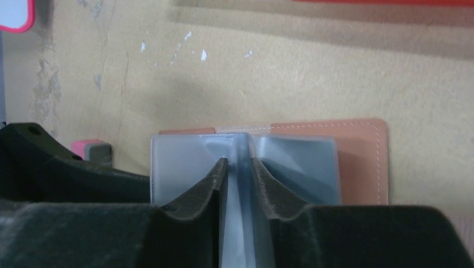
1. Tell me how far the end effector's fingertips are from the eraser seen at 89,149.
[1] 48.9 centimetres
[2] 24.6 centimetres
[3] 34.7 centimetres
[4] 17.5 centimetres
4
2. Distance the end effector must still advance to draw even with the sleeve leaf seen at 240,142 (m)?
0.012 metres.
